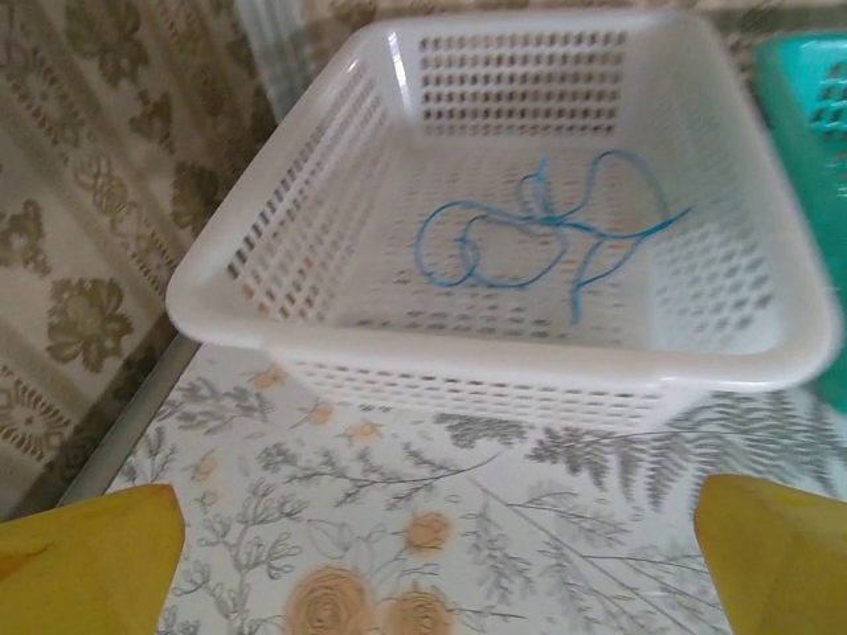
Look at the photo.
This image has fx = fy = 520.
Prompt: How far must you still advance to be level with the teal basket at (801, 69)? In m, please.
Response: About 0.296 metres

Prompt: teleop check: sideways distance from claw to the teal basket at (801, 69)? In m, please.
Response: Right 0.236 metres

Prompt: What is the separation between the fingertips and the white basket at (433, 111)? In m, please.
Response: About 0.422 metres

Prompt: My hand camera: how far up or down to the teal basket at (801, 69) from my aim? In m, please.
Response: Up 0.073 metres

